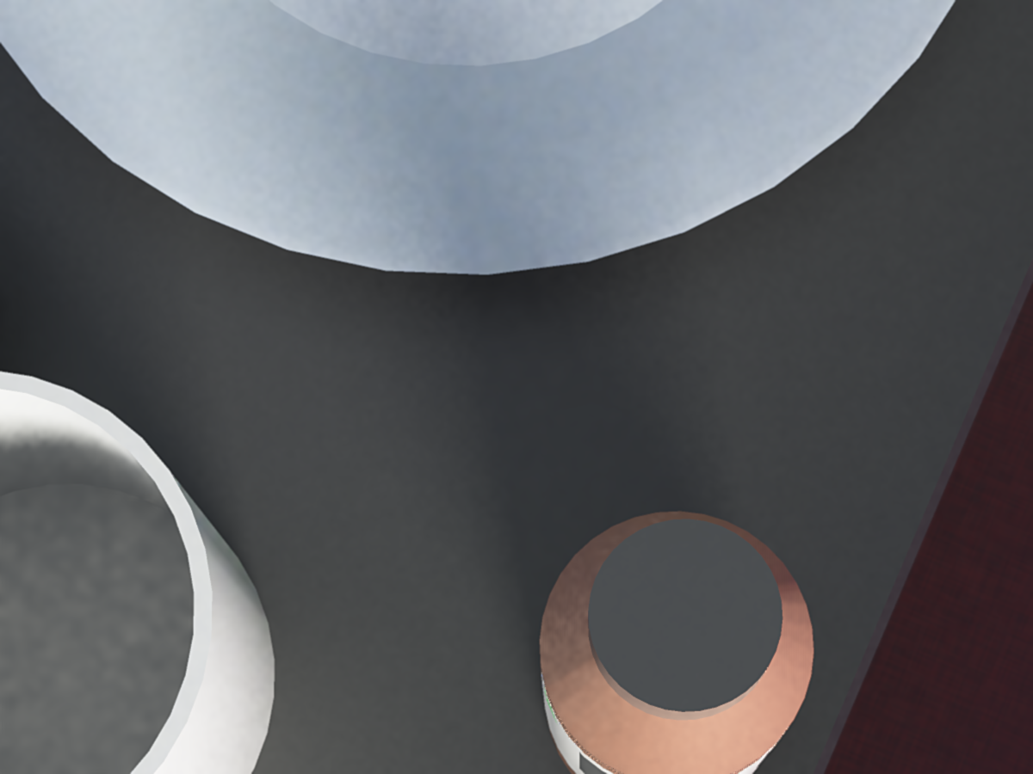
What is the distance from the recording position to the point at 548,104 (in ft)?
1.806

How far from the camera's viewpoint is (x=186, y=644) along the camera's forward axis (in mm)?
531

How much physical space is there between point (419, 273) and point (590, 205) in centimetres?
4.0

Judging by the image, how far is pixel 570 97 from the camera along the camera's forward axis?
55.1cm

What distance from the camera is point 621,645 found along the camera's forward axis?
408mm

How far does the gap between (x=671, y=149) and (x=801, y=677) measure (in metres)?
0.140

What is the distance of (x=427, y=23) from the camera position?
0.559 metres

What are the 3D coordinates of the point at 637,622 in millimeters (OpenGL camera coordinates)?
(19, -36, -409)

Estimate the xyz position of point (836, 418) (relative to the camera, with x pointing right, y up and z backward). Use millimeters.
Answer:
(65, -6, -543)

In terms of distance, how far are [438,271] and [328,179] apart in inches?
1.23

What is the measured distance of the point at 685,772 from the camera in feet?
1.437

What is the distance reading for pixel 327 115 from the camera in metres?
0.549

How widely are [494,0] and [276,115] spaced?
2.09 inches

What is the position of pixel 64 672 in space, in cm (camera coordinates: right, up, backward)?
(-9.0, -5.7, -53.1)

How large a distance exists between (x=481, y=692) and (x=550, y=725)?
3.2cm

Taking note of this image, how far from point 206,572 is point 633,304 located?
138 millimetres

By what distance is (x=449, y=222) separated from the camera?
536 mm

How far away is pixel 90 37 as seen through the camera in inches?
21.59
